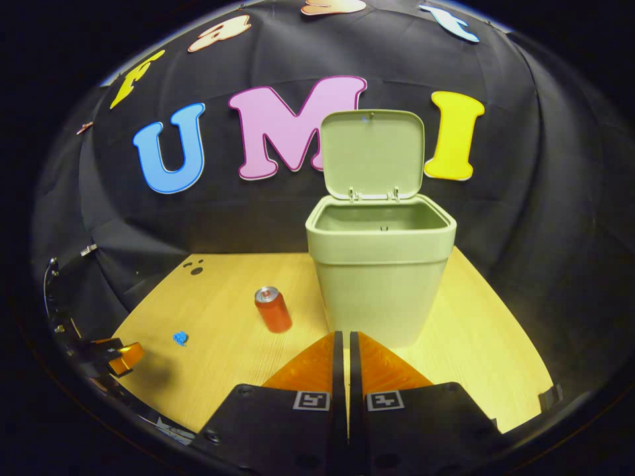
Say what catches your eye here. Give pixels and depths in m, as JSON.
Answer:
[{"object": "pale green garbage bin", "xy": [380, 264], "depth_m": 0.254}, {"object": "pop can", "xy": [272, 309], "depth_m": 0.401}]

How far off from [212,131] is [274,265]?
0.525 meters

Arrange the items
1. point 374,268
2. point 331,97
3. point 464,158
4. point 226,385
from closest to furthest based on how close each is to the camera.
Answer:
point 374,268
point 226,385
point 331,97
point 464,158

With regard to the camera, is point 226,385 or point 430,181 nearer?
point 226,385

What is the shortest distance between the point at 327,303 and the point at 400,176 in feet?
0.977

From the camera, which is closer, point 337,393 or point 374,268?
point 337,393

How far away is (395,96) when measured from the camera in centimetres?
38.7

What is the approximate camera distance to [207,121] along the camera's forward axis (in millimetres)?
452

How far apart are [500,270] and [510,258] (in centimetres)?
8.2

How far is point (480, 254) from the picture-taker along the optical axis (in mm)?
641

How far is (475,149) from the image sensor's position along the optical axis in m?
0.424

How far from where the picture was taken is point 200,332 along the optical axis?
1.465 feet

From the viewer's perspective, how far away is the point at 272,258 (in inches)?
29.86

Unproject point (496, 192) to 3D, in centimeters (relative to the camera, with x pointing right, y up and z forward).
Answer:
(56.2, 17.7, 48.6)

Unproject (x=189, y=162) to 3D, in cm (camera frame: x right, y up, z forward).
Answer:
(-39.5, 25.8, 52.0)

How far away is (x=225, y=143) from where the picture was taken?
1.626ft

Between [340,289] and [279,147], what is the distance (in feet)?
1.398

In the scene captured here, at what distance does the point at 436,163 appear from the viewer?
0.479 metres
